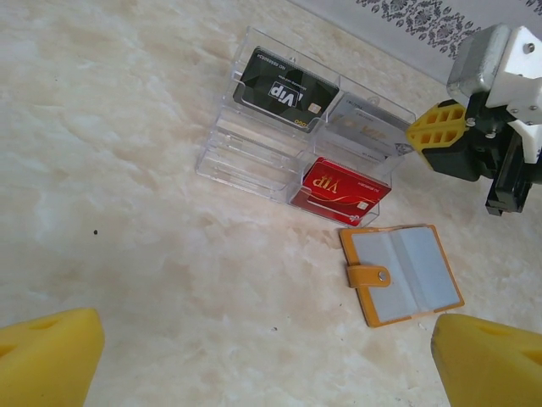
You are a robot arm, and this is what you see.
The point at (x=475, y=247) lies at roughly 18.5 in from the camera.
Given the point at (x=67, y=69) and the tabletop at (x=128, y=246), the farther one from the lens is the point at (x=67, y=69).
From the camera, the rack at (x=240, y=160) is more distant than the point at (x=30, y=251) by 4.8 in.
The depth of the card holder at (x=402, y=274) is 14.3 in.
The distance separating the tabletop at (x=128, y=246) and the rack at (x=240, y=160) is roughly 5.7 in.
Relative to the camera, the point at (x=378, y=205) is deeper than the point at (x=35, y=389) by 13.4 in.
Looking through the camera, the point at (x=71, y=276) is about 9.1 in away.
